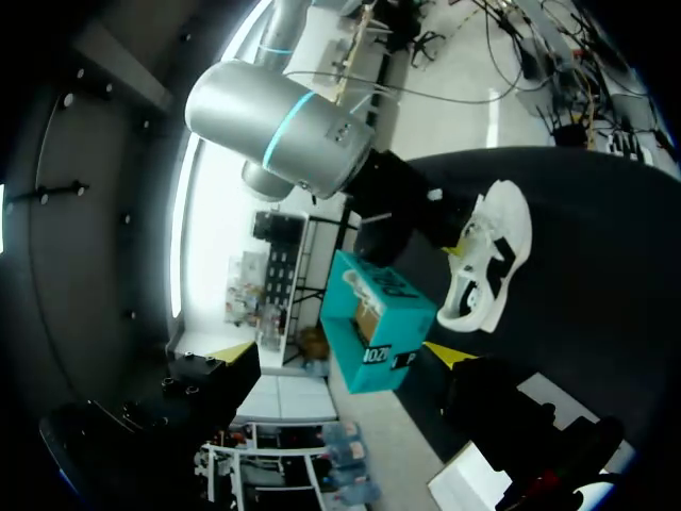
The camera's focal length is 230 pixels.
[INFO] additional distance the shoe near <484, 262> beyond pixel <269, 93> (centimeters): 16
[INFO] distance between the shoe near <484, 262> and pixel <235, 241> (centimeters): 324
[INFO] deeper of pixel <454, 326> and pixel <235, 241>: pixel <235, 241>
[INFO] farther one between pixel <268, 103> and pixel <214, 245>: pixel <214, 245>
[INFO] distance from camera to pixel <218, 292> (centimeters): 318
